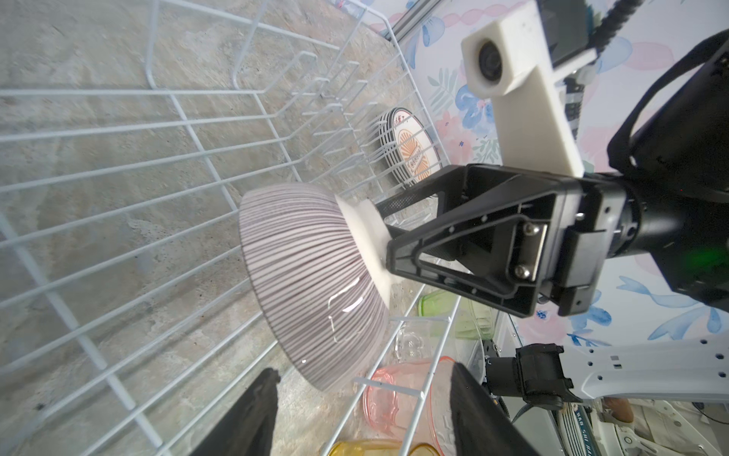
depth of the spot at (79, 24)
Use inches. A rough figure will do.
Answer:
8 inches.
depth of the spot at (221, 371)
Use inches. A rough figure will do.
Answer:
8 inches.
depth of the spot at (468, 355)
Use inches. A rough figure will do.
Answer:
19 inches.
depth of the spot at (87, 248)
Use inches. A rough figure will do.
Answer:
6 inches.
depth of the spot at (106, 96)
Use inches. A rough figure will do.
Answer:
8 inches.
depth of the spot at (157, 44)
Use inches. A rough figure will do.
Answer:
9 inches.
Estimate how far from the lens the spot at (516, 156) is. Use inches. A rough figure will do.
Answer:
6 inches.
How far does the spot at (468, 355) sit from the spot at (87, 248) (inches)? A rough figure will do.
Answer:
22 inches.
